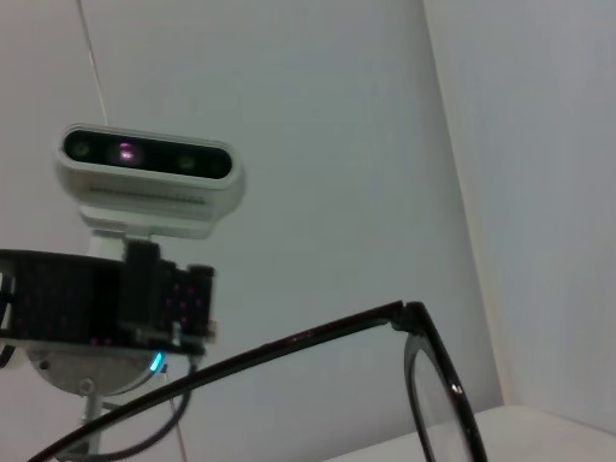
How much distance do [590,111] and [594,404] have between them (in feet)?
0.828

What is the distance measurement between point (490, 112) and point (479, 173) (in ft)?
0.218

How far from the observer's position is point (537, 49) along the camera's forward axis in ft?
2.066

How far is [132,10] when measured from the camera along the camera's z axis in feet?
2.256

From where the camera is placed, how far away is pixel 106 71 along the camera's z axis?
2.245ft

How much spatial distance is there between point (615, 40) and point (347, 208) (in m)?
0.303

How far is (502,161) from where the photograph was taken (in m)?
0.701

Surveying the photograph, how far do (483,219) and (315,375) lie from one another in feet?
0.774

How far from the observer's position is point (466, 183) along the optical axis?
0.769 metres

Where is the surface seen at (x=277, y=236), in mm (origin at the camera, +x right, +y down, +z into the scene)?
(-31, 6, 741)

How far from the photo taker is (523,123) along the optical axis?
66.2 cm

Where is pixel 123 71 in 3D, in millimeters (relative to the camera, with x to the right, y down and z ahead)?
(-175, -151, 689)

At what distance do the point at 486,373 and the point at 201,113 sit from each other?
41.4cm

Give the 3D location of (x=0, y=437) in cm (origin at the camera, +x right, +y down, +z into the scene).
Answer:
(-28.1, 18.9, 66.5)

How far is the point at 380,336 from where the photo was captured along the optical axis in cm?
77.7

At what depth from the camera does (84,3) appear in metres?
0.675

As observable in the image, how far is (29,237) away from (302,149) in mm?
277

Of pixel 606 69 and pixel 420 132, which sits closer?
pixel 606 69

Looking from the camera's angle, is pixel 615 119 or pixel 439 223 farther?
pixel 439 223

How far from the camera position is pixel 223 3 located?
2.337 feet
